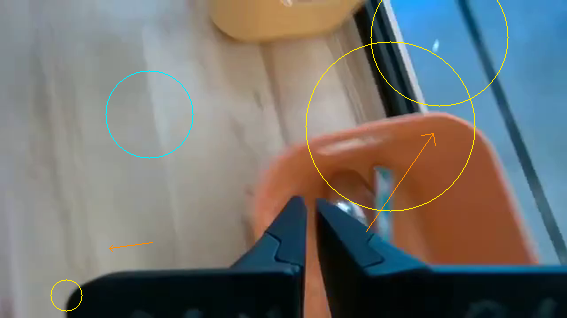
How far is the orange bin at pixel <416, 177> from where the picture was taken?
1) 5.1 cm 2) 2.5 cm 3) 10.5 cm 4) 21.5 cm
4)
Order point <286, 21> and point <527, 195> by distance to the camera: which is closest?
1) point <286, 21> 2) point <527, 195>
1)
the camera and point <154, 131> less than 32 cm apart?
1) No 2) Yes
2)
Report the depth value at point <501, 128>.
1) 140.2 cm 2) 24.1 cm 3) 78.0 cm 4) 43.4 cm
1)
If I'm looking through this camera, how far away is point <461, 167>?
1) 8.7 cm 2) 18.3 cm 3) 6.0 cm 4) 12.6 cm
2)
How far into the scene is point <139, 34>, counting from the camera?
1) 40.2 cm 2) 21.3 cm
2)
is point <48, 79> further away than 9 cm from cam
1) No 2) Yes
2)
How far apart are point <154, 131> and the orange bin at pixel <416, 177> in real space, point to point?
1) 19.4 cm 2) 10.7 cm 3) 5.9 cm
1)
